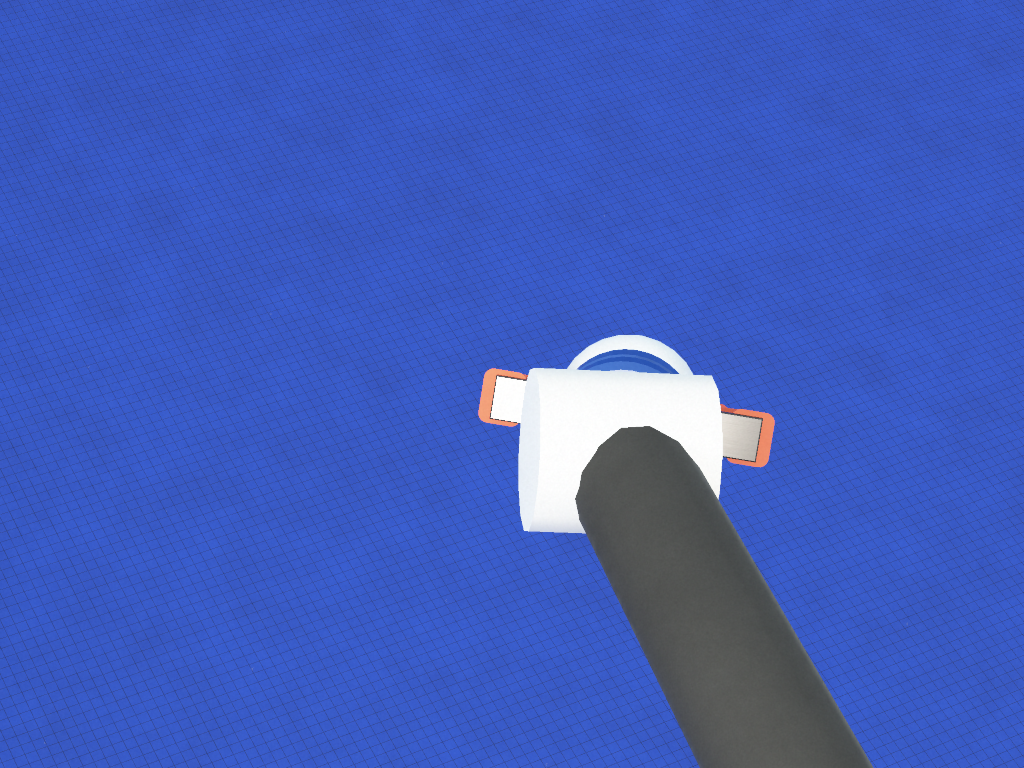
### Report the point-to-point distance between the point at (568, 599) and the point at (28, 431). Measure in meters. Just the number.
0.54

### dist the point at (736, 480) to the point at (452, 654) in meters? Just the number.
0.36

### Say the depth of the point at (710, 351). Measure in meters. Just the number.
2.57

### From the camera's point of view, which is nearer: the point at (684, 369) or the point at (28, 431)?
point at (684, 369)

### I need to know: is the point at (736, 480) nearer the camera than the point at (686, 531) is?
No.

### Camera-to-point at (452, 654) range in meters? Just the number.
2.28

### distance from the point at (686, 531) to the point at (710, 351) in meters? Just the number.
1.80

